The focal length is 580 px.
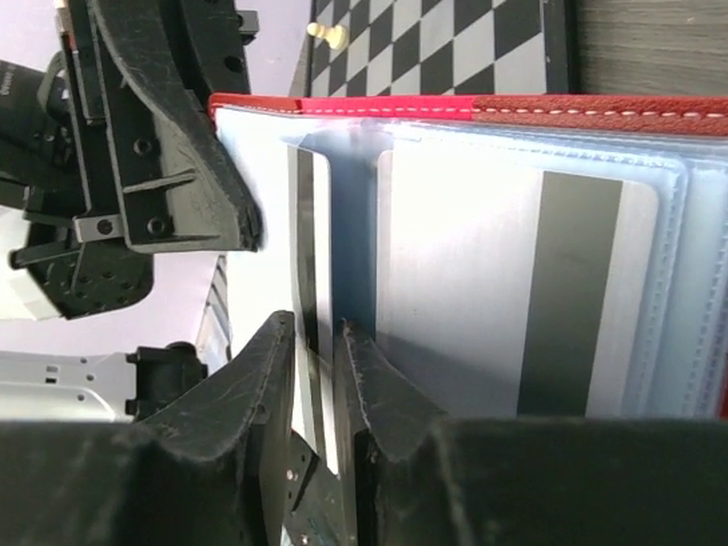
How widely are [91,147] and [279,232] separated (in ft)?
0.38

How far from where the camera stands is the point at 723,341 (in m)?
0.09

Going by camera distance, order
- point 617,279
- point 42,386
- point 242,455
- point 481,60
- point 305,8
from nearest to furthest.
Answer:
point 242,455
point 617,279
point 481,60
point 42,386
point 305,8

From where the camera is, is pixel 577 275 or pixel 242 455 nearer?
pixel 242 455

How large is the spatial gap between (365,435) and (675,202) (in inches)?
2.13

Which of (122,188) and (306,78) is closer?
(122,188)

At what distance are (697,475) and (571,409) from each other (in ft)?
0.24

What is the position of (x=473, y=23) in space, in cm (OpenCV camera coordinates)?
(6.8, -15.6, 36.0)

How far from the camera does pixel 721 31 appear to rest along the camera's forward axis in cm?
24.9

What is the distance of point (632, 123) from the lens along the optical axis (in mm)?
92

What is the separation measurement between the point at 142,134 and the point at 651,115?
0.17 meters

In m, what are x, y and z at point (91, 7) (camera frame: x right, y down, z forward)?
(-0.096, -0.094, 0.194)

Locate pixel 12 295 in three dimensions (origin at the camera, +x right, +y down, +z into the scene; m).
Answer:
(-0.206, 0.013, 0.323)

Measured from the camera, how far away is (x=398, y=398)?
8.8 centimetres

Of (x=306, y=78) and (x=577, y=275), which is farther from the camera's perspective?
(x=306, y=78)

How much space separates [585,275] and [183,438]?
0.07m

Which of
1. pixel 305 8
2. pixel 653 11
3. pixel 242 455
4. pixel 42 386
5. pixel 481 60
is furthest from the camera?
pixel 305 8

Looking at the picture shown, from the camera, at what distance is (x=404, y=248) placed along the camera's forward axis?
0.12 m

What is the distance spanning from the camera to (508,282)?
0.350 ft

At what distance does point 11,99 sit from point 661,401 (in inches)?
11.07

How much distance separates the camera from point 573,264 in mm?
97

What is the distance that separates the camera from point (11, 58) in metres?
0.59

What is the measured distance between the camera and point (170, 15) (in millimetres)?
211
